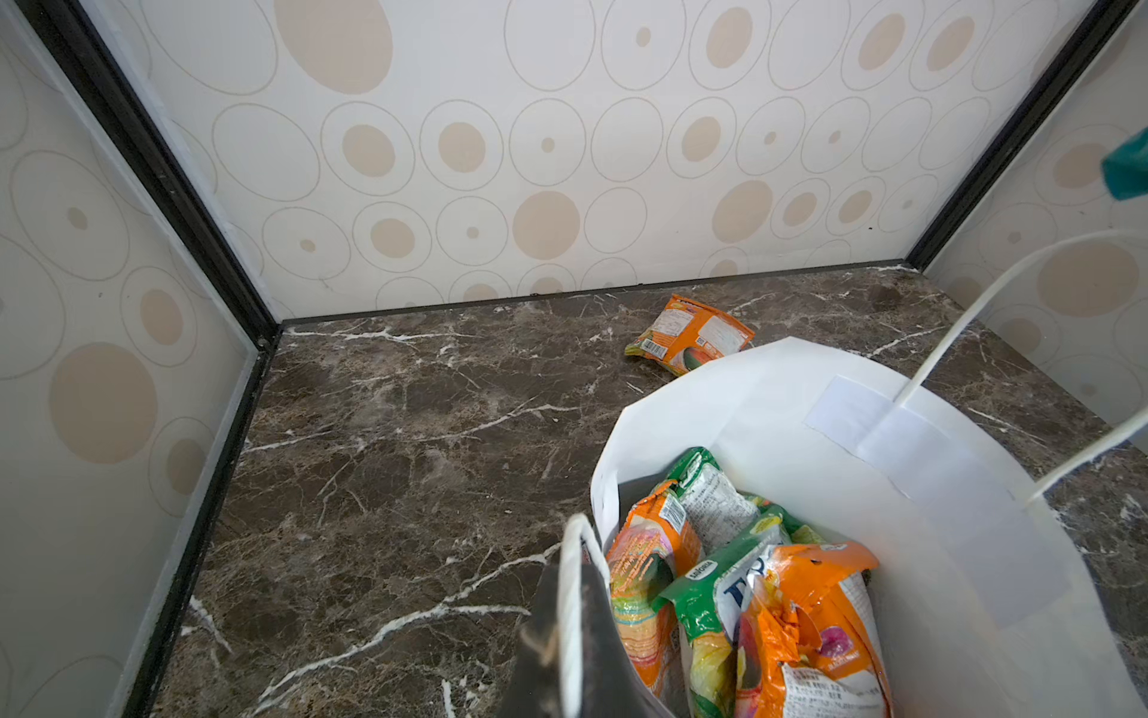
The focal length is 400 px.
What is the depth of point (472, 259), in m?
0.63
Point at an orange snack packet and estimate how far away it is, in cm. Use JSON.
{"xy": [811, 669], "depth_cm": 18.2}
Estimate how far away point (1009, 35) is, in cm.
55.8
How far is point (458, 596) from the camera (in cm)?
37.3
